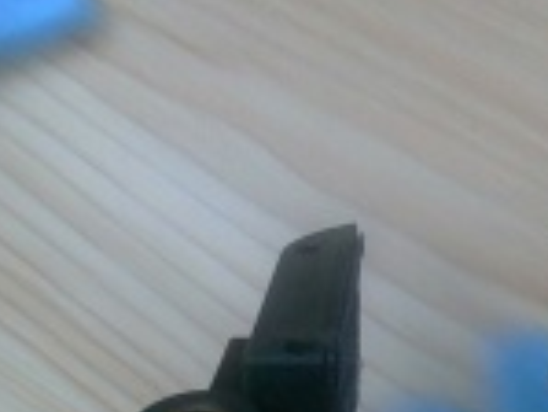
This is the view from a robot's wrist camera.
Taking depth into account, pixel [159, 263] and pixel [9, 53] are 0.072 m apart.
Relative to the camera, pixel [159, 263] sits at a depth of 0.177 m.
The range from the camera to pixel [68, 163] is 0.194 m.
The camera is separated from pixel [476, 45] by 0.207 m.
